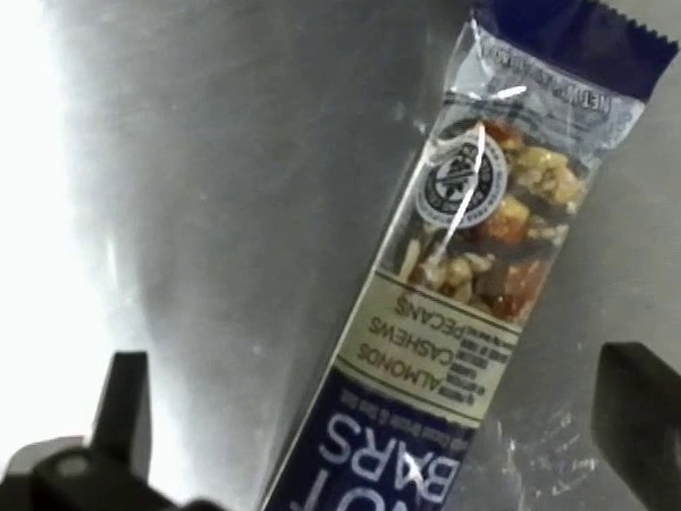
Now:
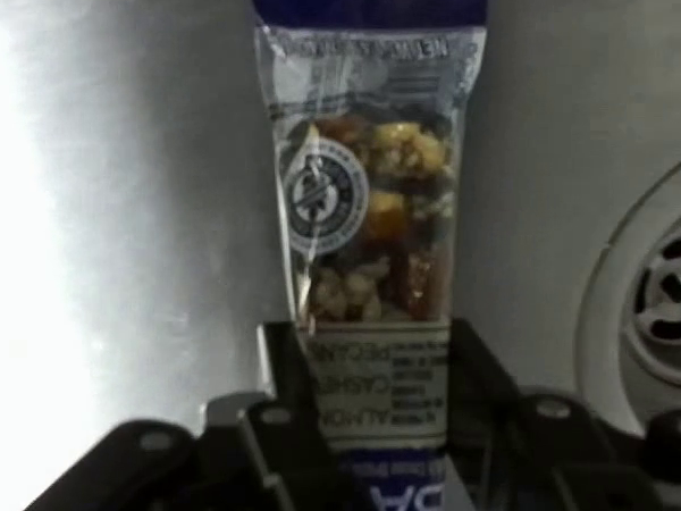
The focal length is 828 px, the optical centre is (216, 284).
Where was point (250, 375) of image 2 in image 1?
hidden
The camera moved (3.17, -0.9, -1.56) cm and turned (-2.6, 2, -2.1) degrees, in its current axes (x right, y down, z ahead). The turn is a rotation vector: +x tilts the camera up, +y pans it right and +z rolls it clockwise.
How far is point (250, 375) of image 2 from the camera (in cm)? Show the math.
Match in image 1: hidden, so can't triangulate
Depth ≈ 21.0 cm
